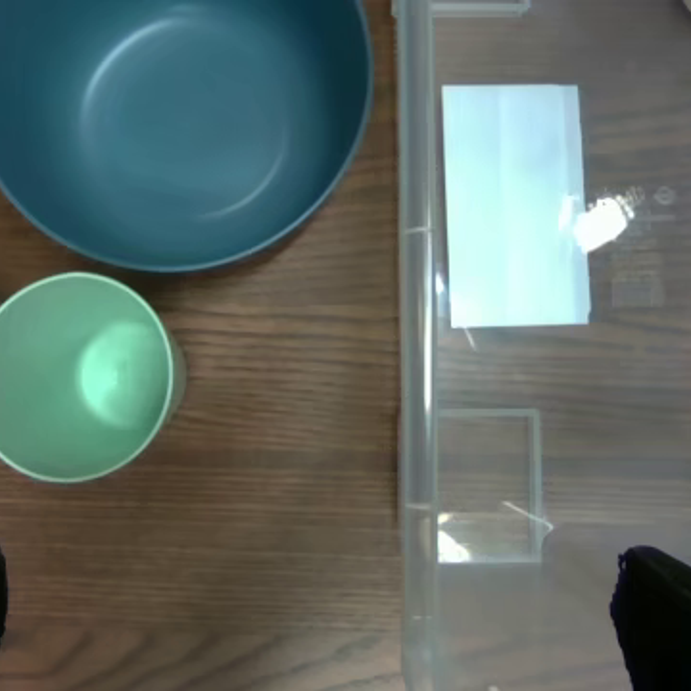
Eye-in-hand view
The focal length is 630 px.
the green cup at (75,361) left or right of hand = Left
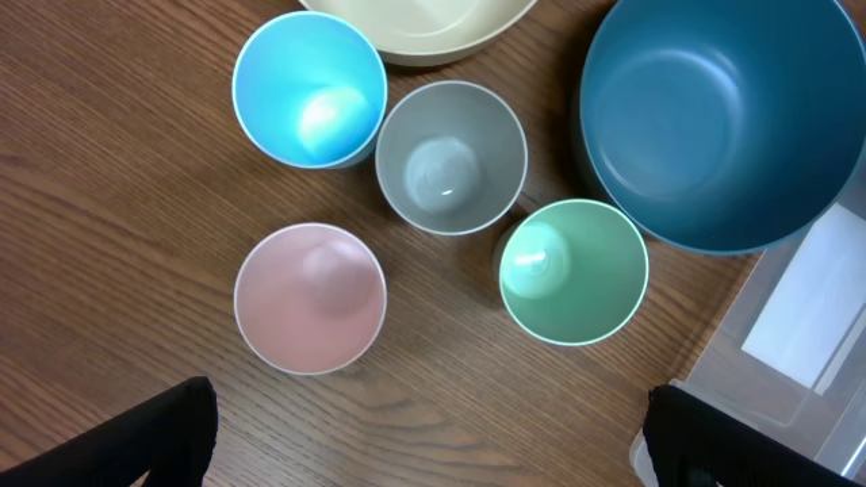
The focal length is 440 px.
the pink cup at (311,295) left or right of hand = Left
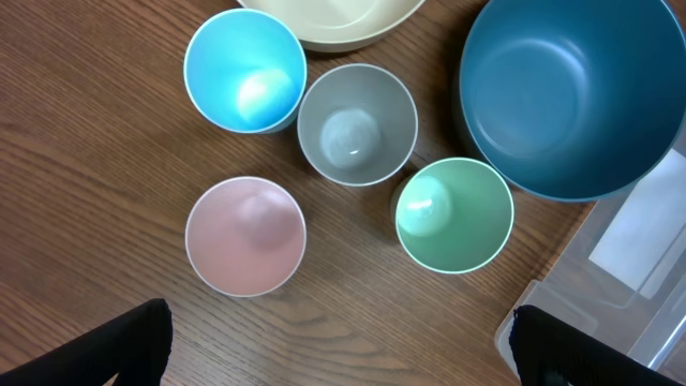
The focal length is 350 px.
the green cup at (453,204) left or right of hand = Right
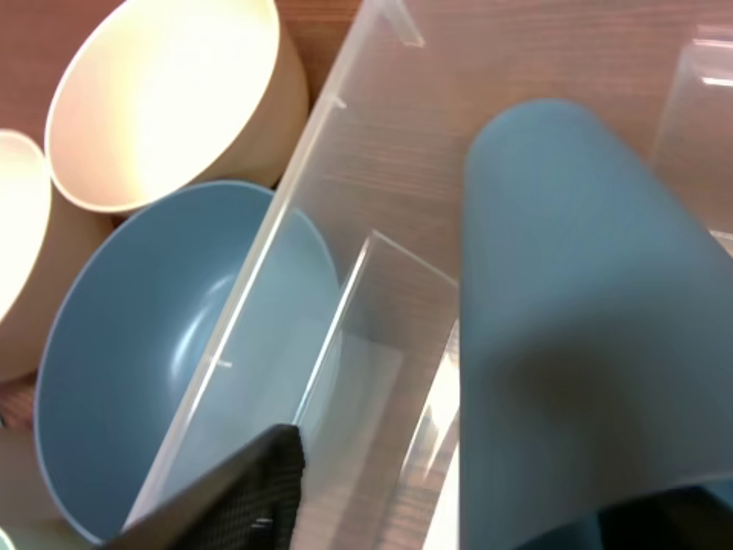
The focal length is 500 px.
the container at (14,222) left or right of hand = Left
